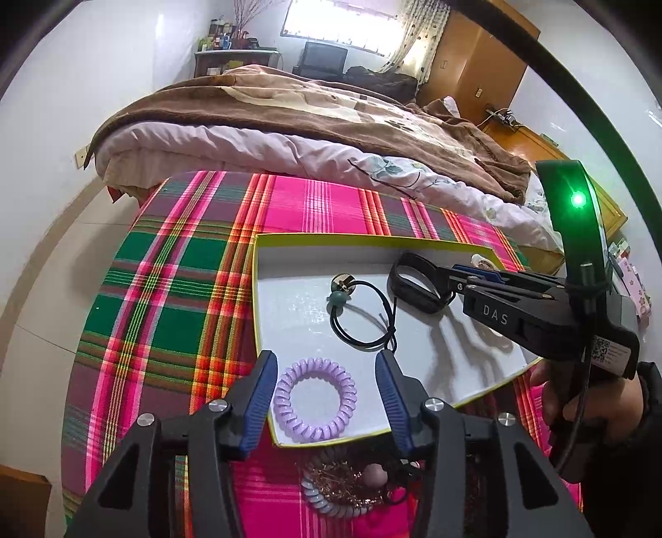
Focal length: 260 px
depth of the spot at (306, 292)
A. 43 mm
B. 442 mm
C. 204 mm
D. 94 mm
C.
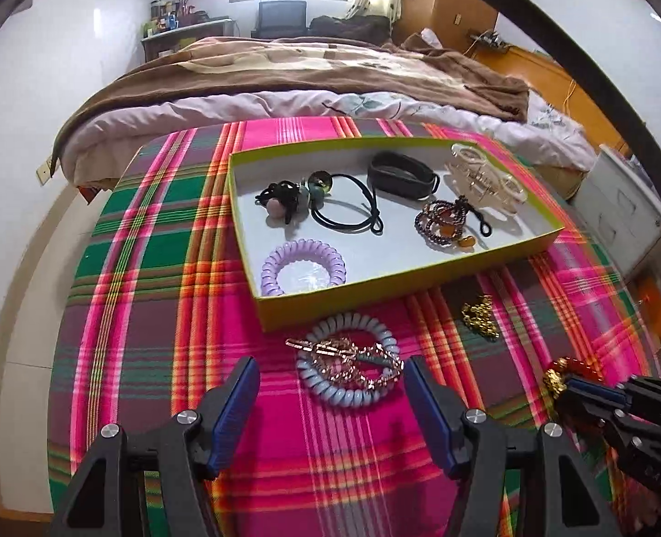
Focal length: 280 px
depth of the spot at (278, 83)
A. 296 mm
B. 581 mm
B.
